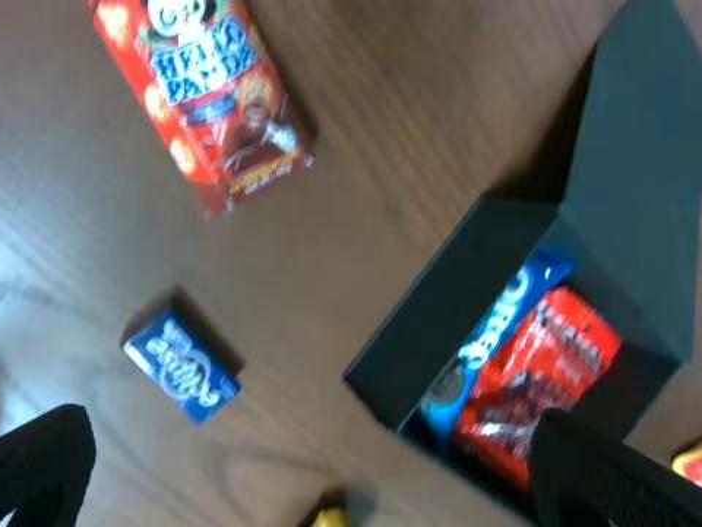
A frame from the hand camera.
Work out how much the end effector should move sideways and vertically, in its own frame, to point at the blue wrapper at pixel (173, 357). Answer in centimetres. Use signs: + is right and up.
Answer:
(-8.5, -11.3)
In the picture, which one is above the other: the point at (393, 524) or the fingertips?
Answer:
the fingertips
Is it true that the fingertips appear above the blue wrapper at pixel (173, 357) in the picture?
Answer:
no
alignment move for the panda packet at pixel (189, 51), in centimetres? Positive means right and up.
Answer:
(-6.2, 6.3)
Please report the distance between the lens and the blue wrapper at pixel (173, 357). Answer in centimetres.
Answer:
30.1
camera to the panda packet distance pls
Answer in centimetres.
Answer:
24.8
